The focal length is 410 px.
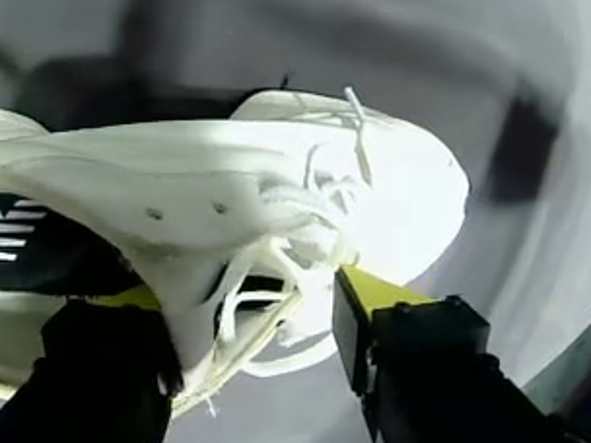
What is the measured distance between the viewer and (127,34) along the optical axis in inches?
5.98

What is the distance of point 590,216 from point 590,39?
21.1cm

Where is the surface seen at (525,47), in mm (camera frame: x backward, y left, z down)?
(-277, -192, -129)

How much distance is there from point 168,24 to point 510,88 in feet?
0.831

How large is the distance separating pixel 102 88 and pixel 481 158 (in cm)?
25.0

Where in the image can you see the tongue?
[195, 325]

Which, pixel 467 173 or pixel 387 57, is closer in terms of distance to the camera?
pixel 387 57

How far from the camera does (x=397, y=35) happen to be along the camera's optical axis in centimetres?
21.5

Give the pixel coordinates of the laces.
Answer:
(306, 181)

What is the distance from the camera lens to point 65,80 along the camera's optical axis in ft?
0.481

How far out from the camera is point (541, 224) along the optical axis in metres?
0.350

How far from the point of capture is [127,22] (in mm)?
150

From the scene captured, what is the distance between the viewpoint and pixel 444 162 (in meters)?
0.184

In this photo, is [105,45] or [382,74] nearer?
[105,45]

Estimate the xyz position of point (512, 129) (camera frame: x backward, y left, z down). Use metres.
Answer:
(-0.289, -0.173, -0.063)

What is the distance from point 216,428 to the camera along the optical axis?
240 millimetres

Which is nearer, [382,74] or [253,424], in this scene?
[382,74]

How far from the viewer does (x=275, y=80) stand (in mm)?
189

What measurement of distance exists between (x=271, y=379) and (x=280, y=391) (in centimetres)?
1.5
